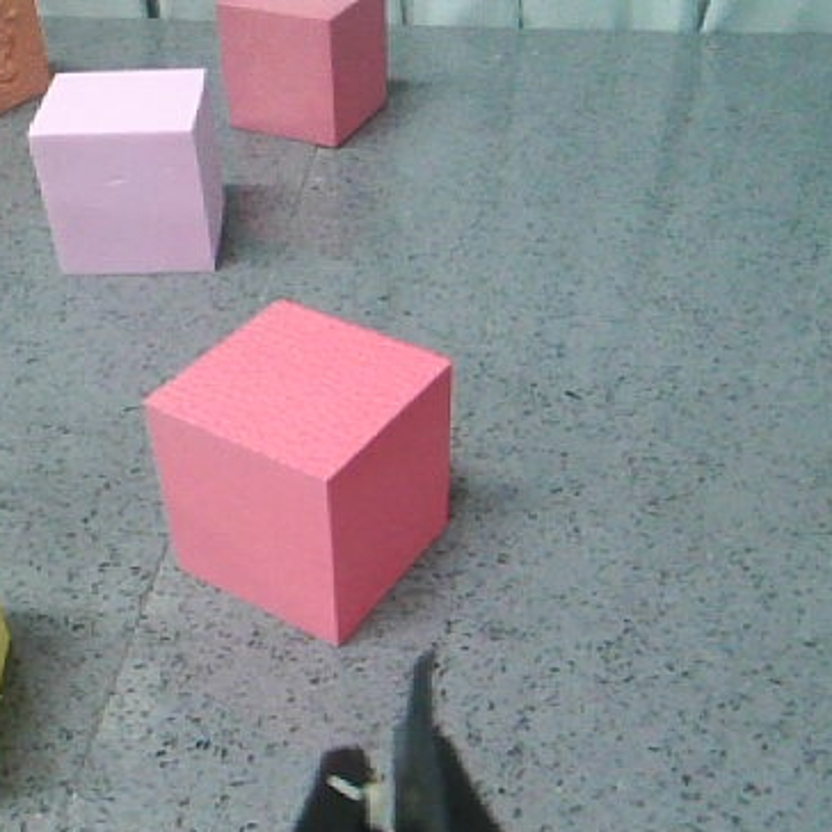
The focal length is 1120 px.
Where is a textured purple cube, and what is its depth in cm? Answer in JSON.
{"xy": [126, 149], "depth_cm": 42.8}
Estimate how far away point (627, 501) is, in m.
0.354
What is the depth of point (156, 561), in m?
0.339
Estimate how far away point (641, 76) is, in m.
0.607
